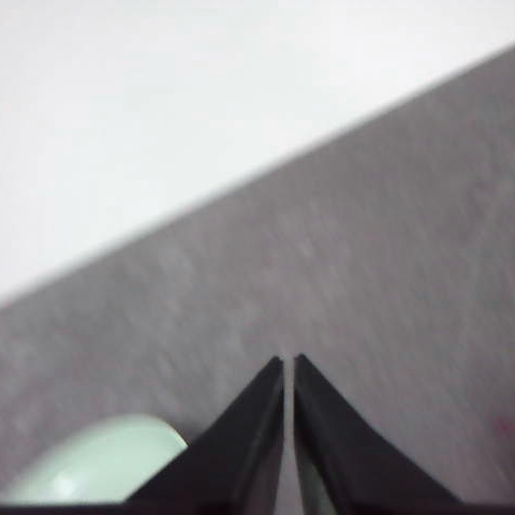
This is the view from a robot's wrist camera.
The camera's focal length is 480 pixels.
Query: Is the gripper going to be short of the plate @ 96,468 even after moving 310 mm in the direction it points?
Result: Nope.
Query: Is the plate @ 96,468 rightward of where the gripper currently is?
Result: Nope.
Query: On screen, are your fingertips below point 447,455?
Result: Nope.
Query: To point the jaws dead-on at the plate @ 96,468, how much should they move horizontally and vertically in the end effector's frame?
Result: Left: 139 mm, down: 201 mm.
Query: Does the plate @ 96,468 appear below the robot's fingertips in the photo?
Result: Yep.
